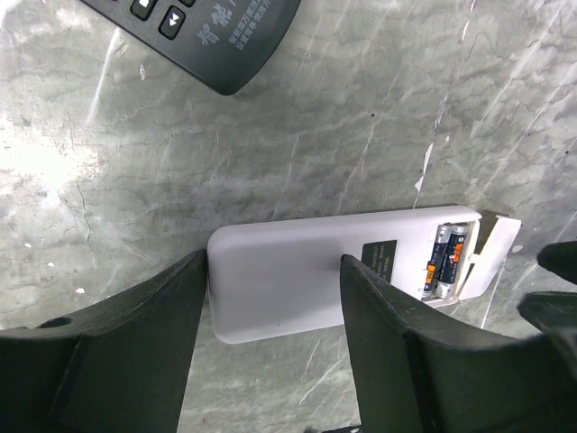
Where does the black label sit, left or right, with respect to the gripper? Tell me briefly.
Right, that's it.

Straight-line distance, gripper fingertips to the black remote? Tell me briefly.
Something like 8.5 centimeters.

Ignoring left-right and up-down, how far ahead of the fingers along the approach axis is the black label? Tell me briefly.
0.8 centimeters.

